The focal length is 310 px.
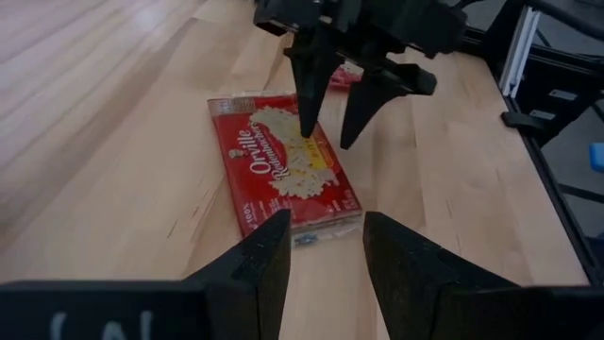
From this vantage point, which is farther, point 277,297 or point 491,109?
point 491,109

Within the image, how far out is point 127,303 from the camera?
0.111 ft

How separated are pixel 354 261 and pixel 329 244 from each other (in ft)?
0.075

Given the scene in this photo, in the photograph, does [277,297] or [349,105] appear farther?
[349,105]

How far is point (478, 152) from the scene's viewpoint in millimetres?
353

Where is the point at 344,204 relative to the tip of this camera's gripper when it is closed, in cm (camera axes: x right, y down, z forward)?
(2.4, 0.7, 14.6)

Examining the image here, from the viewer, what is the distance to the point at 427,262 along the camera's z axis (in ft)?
0.221

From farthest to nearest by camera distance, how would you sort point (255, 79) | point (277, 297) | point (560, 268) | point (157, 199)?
point (255, 79) → point (560, 268) → point (157, 199) → point (277, 297)

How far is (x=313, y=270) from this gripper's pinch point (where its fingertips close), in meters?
0.129

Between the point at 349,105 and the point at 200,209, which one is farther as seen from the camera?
the point at 349,105

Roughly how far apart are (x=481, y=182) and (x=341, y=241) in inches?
7.16

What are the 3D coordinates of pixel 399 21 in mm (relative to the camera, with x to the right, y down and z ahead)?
(66, -105, 211)

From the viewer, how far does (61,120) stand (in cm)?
27.2

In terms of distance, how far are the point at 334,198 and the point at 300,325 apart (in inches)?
3.96

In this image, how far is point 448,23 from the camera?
21.1 cm

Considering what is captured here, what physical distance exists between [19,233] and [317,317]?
20.8 centimetres

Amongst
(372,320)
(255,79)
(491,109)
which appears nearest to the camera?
(372,320)

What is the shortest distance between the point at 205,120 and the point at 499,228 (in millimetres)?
303

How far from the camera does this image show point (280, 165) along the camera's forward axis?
0.269 m

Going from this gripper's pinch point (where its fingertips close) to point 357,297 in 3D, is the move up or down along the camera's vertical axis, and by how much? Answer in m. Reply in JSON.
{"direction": "down", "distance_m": 0.071}

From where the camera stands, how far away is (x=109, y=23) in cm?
38.8

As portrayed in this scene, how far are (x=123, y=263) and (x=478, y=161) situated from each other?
1.165ft

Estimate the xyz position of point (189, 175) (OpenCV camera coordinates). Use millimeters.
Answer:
(-97, 2, 259)

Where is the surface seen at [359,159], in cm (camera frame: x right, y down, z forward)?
(5.6, -1.4, 31.0)

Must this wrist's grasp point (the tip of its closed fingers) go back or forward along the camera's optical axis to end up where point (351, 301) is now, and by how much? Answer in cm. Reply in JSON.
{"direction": "forward", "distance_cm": 10.7}

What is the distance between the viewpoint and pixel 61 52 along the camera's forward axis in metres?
0.334

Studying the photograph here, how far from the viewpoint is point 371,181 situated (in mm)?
293
